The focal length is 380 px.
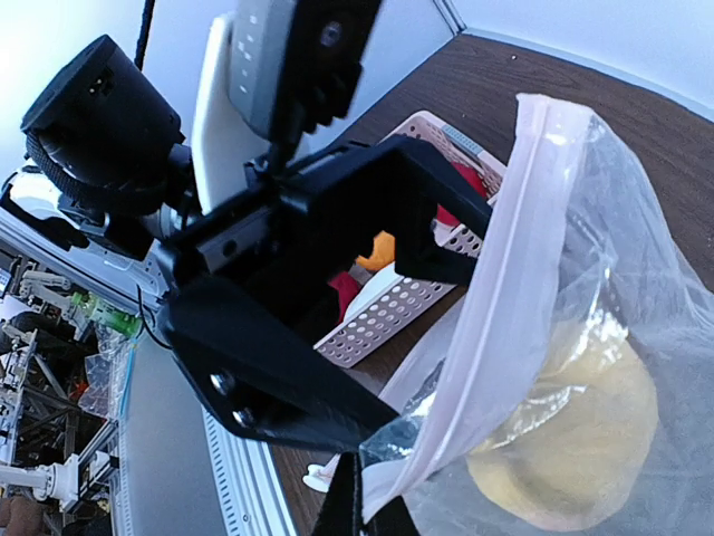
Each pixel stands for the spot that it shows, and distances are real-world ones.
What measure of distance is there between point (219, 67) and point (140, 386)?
0.893 m

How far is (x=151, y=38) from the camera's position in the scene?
52.5 cm

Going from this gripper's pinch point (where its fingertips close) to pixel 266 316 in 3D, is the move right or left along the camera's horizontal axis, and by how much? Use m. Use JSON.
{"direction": "left", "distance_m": 0.025}

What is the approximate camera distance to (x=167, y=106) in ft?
0.472

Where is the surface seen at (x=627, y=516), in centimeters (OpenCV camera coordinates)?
(18.8, 17.7, 18.1)

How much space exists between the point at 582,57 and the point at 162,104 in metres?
0.594

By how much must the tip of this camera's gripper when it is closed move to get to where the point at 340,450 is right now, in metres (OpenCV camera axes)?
(-0.008, -0.003, 0.005)

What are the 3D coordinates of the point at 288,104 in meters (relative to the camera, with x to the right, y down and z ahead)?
(-0.019, -0.042, 0.091)

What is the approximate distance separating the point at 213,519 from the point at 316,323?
0.503 metres

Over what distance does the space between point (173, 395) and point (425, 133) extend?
0.650m

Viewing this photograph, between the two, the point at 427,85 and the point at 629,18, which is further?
the point at 427,85

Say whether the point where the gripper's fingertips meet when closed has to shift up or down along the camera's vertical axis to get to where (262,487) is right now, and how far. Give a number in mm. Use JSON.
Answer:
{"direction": "down", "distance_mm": 238}

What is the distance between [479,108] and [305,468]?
0.563 m

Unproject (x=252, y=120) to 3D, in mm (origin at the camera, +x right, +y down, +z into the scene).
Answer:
(-29, -39, 94)

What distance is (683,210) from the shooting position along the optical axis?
28.7 centimetres

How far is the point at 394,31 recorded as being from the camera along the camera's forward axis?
0.686 metres

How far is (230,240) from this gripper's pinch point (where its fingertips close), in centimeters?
7.9

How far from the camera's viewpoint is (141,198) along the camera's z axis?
14.6 centimetres

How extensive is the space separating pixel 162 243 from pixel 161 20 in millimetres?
667

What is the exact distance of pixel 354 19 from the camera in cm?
8.5

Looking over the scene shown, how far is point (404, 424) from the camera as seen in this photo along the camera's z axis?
80mm

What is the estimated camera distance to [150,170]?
14.2 cm

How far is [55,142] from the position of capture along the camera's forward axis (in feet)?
0.355

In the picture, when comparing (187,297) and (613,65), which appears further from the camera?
(613,65)

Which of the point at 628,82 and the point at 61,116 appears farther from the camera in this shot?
the point at 628,82

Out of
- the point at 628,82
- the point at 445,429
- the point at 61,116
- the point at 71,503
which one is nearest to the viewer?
the point at 445,429

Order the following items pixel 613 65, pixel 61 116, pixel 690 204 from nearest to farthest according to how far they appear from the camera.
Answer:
1. pixel 61 116
2. pixel 690 204
3. pixel 613 65
